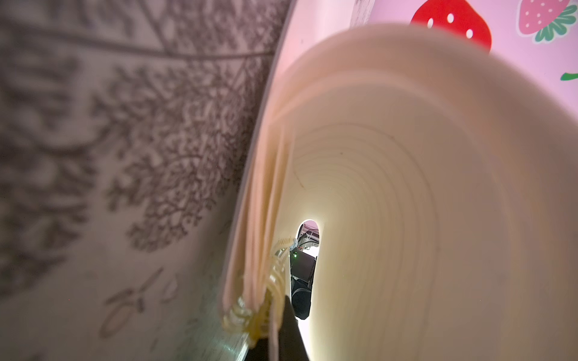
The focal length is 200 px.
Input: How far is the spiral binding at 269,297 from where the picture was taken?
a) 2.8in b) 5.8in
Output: a
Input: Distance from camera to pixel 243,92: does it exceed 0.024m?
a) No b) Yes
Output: b
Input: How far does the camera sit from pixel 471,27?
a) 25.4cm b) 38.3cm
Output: b
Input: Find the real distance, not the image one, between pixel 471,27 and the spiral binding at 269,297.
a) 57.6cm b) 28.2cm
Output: a
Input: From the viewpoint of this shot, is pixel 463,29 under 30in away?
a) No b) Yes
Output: b
